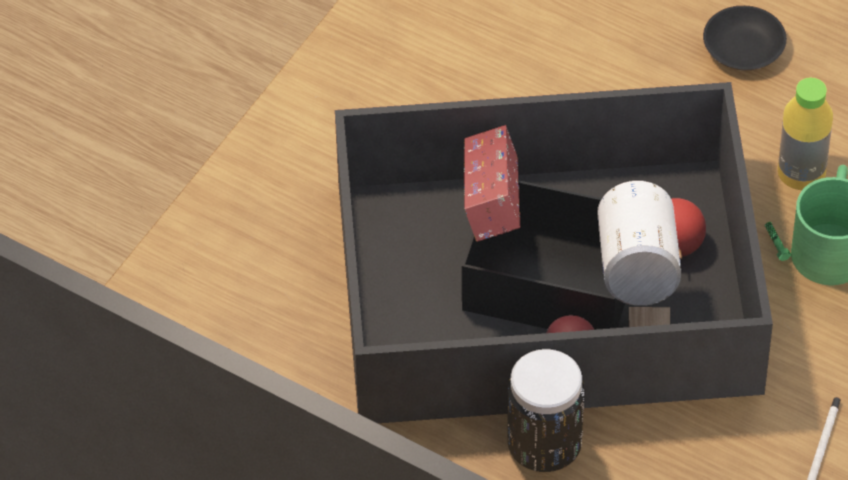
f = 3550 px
How much distance lies between the can seen at x=639, y=243 and the box seen at x=491, y=183, point to point? -> 16 cm
Tell me the distance between the camera and the box seen at x=491, y=183. -> 343 cm
Please determine how far apart the mug seen at x=822, y=230 and the bottle seen at x=805, y=135 are. -> 10 cm
How far back from the lens is the point at x=0, y=95? -> 494 cm
Tell me the distance between the camera and the point at x=819, y=425. -> 347 cm
How much distance separates the camera from the mug seen at x=822, y=230? -> 360 cm
